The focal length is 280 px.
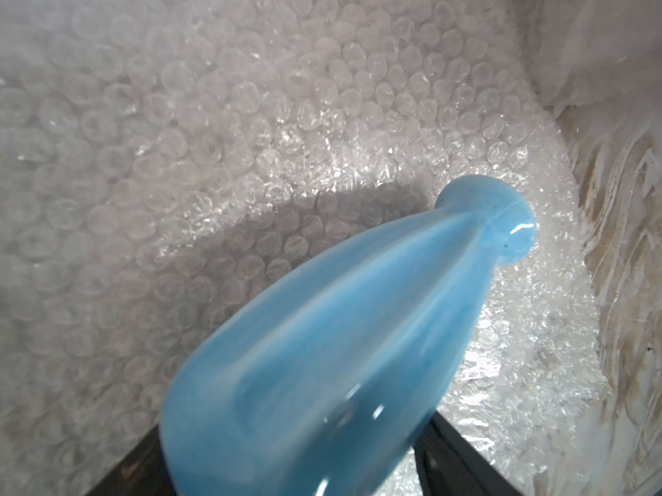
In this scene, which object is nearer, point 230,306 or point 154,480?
point 154,480

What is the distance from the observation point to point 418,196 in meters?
0.13

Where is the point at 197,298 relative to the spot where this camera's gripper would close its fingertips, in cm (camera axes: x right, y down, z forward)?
(-3.9, -3.4, 0.1)

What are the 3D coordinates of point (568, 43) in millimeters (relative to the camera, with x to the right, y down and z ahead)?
(105, -85, 136)

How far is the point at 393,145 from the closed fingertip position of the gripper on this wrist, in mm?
104

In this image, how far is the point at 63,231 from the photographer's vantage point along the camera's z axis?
0.08 m

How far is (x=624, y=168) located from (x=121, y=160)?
0.27 m

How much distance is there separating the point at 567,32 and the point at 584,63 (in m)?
0.01

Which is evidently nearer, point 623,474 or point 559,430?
point 559,430

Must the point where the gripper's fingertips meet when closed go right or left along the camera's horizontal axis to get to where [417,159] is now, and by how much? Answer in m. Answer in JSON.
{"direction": "right", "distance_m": 0.047}

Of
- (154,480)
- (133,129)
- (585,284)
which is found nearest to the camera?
(154,480)

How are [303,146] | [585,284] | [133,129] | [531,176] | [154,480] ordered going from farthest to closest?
[585,284] → [531,176] → [303,146] → [133,129] → [154,480]

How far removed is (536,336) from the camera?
0.16 metres

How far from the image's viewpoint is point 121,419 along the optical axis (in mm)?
87

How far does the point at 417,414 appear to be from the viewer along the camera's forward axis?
7.6 centimetres

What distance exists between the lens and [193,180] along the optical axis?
93 millimetres

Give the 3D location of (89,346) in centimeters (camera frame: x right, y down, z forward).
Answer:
(-7.9, 3.0, 8.3)

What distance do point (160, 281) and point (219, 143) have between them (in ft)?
0.16

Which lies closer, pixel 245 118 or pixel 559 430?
pixel 245 118

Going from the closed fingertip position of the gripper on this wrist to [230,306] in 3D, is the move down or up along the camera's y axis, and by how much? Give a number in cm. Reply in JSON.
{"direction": "up", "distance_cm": 3.1}

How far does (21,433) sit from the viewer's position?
0.250 ft

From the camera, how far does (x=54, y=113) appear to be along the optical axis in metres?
0.08

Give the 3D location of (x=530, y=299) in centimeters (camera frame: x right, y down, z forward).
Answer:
(10.6, 2.6, 16.1)

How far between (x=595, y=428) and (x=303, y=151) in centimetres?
23.6

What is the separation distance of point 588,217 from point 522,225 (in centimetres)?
11.6

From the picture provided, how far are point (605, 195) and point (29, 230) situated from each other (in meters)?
0.28

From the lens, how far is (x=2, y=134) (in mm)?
73
